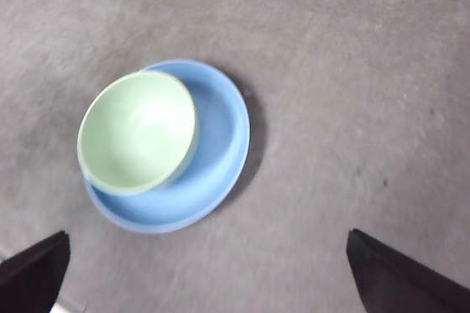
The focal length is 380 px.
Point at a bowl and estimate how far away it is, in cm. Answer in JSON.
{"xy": [137, 133], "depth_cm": 43.6}
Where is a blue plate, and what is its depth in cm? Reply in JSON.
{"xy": [170, 207], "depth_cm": 40.0}
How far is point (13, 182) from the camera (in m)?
0.50
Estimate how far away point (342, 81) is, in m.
0.39
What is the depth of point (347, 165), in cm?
36.1
